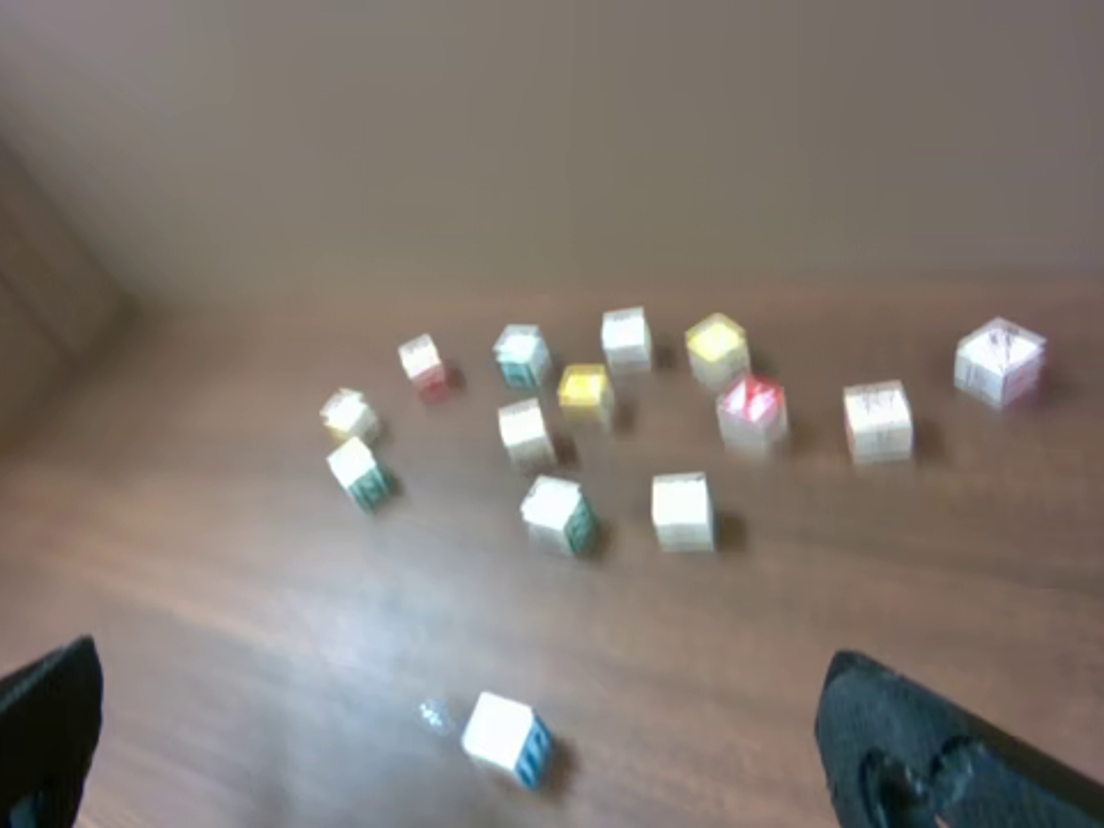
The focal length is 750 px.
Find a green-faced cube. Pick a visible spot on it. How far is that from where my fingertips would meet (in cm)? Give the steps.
Where the fingertips would meet: at (458, 686), depth ≈ 9.5 cm
Green-faced cube: at (555, 507), depth ≈ 45.8 cm
Forward = object depth - fingertip depth = 45.8 - 9.5 = 36.3 cm
Right of the fingertips ≈ 5.9 cm
Down from the fingertips ≈ 2.3 cm
Distance = √(forward² + right² + down²) = √(36.3² + 5.9² + 2.3²) = 36.8 cm
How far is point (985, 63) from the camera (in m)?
0.411
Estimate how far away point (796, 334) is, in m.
0.525
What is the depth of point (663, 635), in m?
0.405
